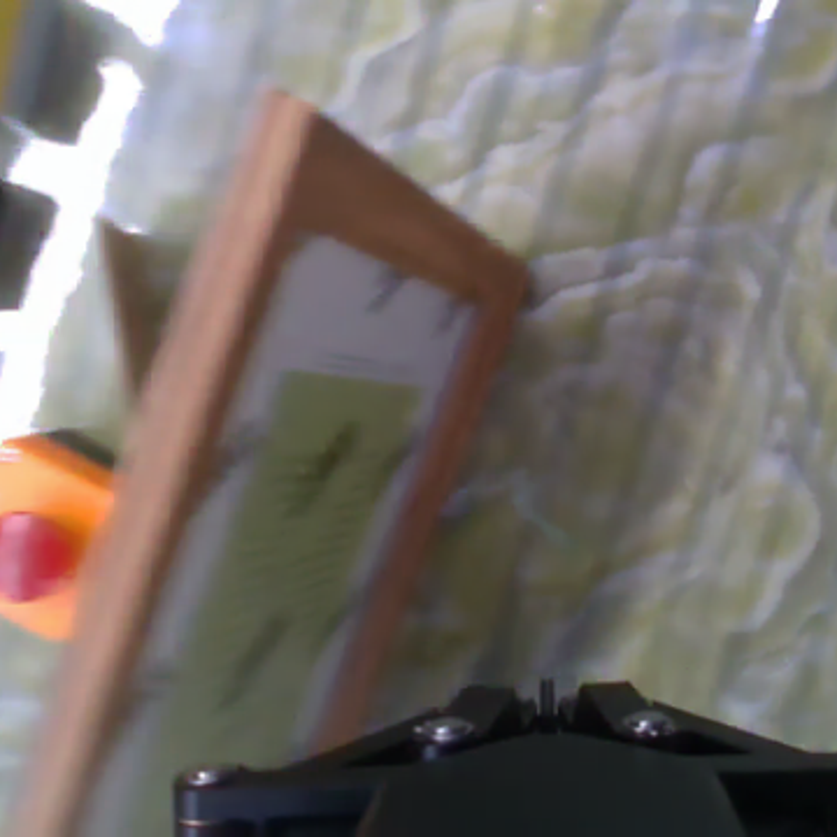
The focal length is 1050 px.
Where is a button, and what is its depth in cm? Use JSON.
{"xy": [26, 545], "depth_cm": 45.5}
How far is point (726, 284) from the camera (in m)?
0.537
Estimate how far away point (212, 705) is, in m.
0.360
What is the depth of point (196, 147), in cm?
53.0
